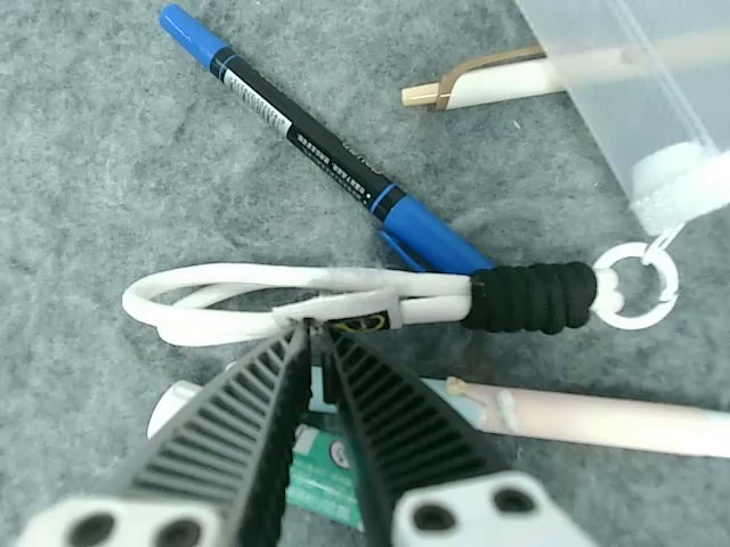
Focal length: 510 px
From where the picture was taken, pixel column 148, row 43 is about 19.9 centimeters away.
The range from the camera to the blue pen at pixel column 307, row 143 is 17.0 centimeters.
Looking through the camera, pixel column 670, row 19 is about 14.9 centimeters away.
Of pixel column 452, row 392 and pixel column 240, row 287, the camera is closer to pixel column 452, row 392.
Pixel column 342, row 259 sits 17.3 centimeters from the camera.
